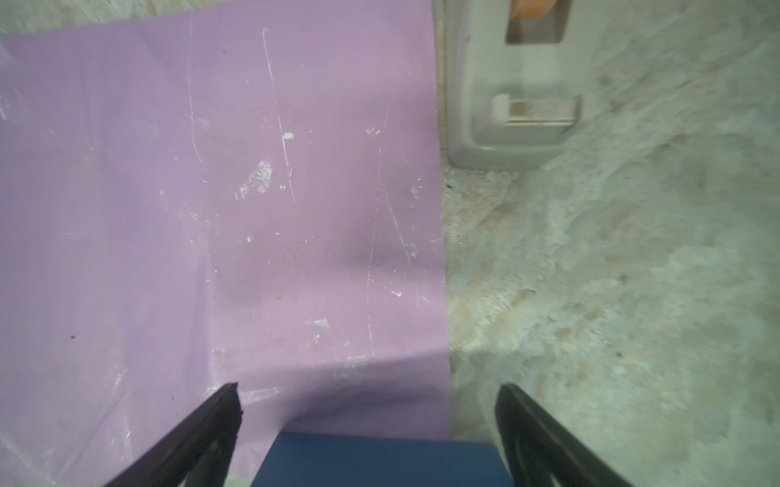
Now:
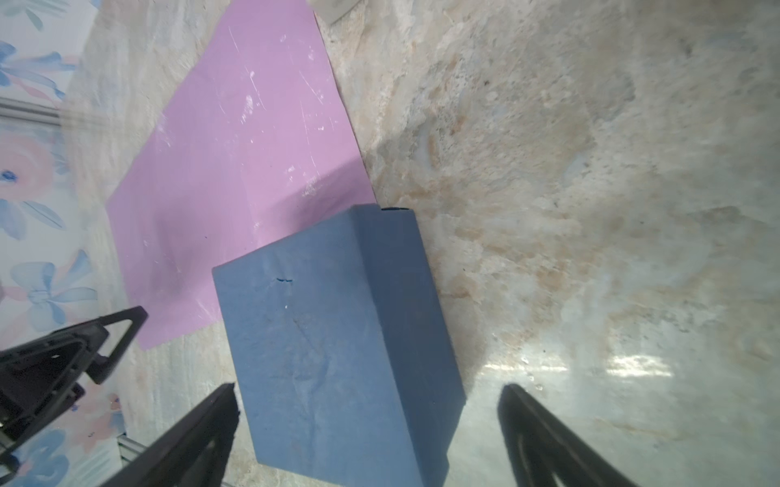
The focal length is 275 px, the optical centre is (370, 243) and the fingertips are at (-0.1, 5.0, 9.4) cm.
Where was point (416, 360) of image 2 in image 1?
out of view
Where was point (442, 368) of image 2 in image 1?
out of view
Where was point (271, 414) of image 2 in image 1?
out of view
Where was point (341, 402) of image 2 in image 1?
out of view
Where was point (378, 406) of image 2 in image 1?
out of view
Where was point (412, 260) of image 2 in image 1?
out of view
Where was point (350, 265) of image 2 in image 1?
out of view
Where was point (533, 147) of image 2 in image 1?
[639, 437]
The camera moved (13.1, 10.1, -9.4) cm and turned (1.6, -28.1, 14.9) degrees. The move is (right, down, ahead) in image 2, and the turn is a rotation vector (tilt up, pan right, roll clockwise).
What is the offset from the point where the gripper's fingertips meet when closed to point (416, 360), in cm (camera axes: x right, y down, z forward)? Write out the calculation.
Match in image 1: out of view, so can't triangulate
Estimated depth: about 13.6 cm
Right of the camera: about 2.3 cm
Down from the camera: about 5.5 cm
From the fingertips = (right, down, depth) - fingertips = (2.3, 5.5, 13.6) - (-0.1, 5.0, 9.4) = (2.4, 0.5, 4.2) cm
Between the fingers? no
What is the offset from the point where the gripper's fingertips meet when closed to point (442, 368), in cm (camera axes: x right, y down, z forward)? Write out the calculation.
Match in image 1: out of view, so can't triangulate
Estimated depth: about 16.2 cm
Right of the camera: about 4.3 cm
Down from the camera: about 7.0 cm
From the fingertips = (right, down, depth) - fingertips = (4.3, 7.0, 16.2) - (-0.1, 5.0, 9.4) = (4.4, 2.0, 6.8) cm
Between the fingers? no
